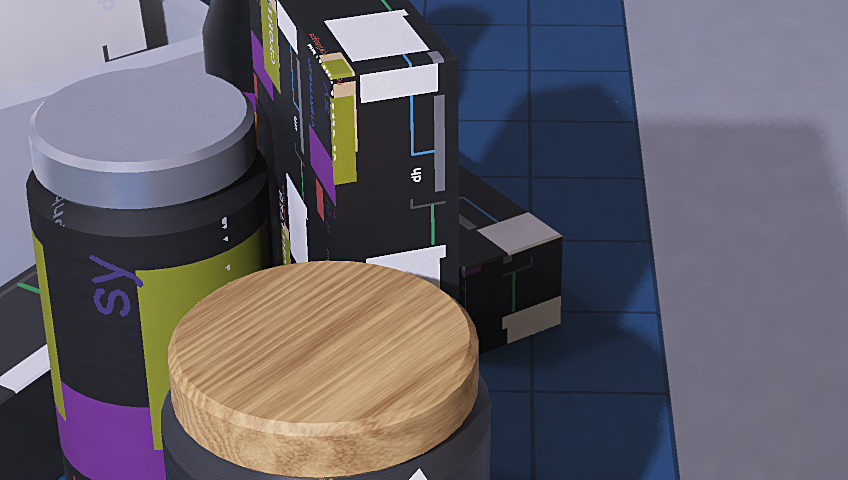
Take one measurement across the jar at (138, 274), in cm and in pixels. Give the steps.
Physical span ~ 6.6 cm
Endpoints: (39, 288), (272, 257)
Span in the image = sqrt((272 - 39)**2 + (288 - 257)**2) = 235 px
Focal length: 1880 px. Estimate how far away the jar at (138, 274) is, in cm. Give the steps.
Distance from the camera = focal length * physical span / span in the image = 1880 * 6.6 / 235 = 52.8 cm
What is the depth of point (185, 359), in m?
0.427
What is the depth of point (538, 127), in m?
0.826
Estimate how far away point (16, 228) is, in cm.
70.4
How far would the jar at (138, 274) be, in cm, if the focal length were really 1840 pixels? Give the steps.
Distance from the camera = focal length * physical span / span in the image = 1840 * 6.6 / 235 = 51.7 cm
